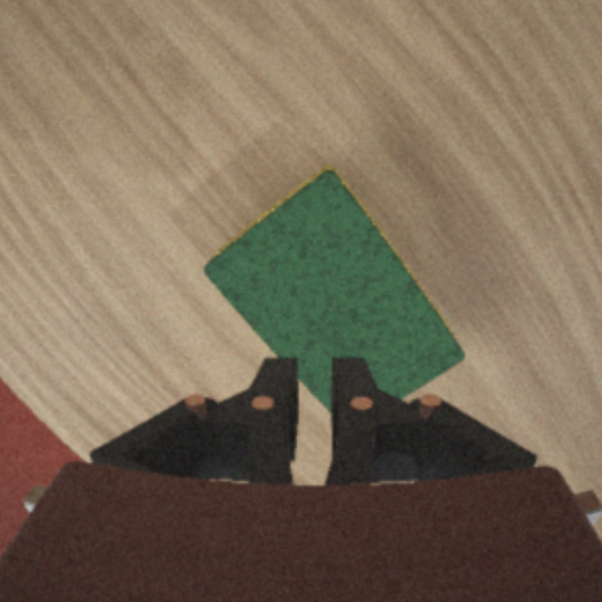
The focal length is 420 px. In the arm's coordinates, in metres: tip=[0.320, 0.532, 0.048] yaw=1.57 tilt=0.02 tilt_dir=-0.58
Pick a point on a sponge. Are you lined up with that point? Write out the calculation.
Sponge: at (332, 291)
Going straight down, the gripper lands at: (319, 298)
Gap right in the image ≈ 0.005 m
Gap up in the image ≈ 0.002 m
Image right, in the arm's axes = (cos(yaw), sin(yaw)) = (cos(1.57), sin(1.57)) = (0.001, 1.000)
Image up, in the arm's axes = (-sin(yaw), cos(yaw)) = (-1.000, 0.001)
Move = gap right × image right + gap up × image up = 0.005 × (0.001, 1.000) + 0.002 × (-1.000, 0.001) = (-0.002, 0.005) m
Target = tip + move = (0.320, 0.532) + (-0.002, 0.005) = (0.318, 0.537) m
Distance to move = √((-0.002)² + 0.005²) = 0.005 m
Lined up (within 0.02 m)? 0.005 < 0.02, so yes
